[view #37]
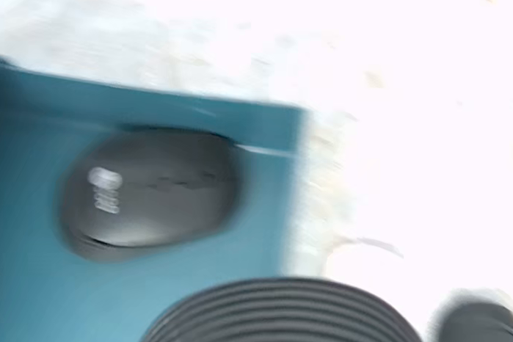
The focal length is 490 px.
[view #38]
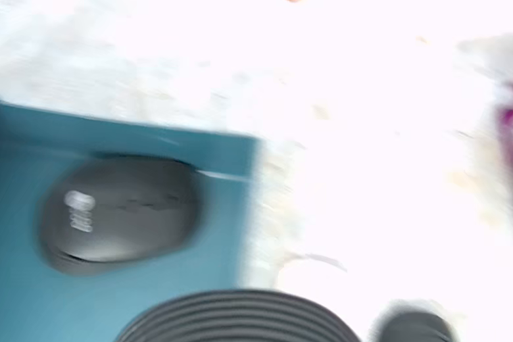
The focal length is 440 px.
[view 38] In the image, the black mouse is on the left.
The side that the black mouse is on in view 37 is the left.
